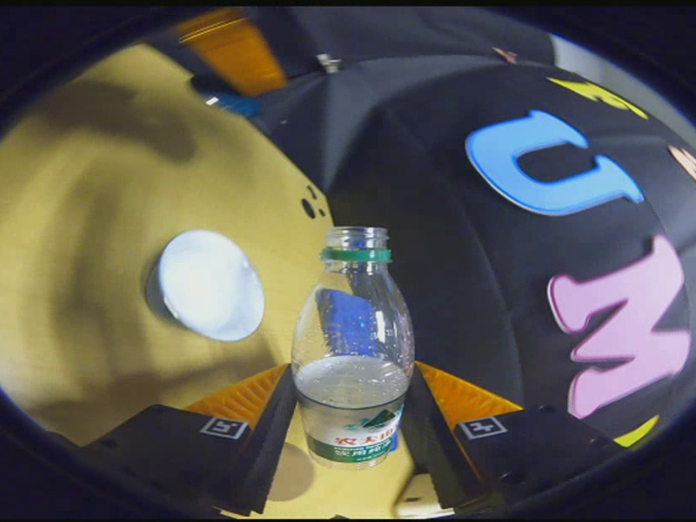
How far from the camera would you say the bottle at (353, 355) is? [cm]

About 10.9 centimetres.

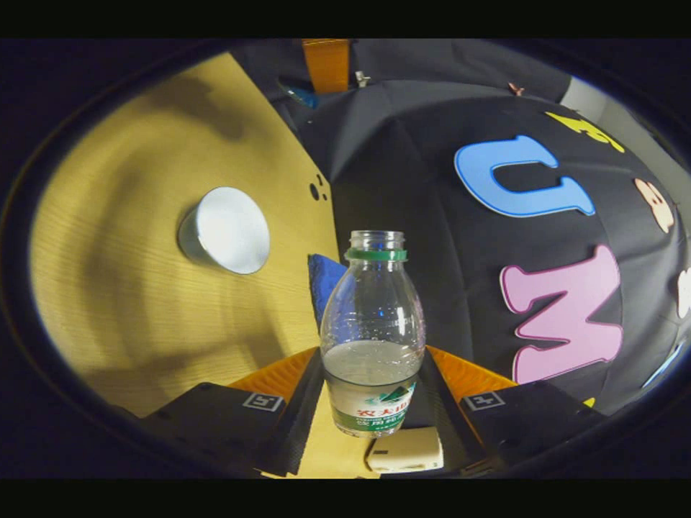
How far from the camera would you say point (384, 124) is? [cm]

About 61.7 centimetres.

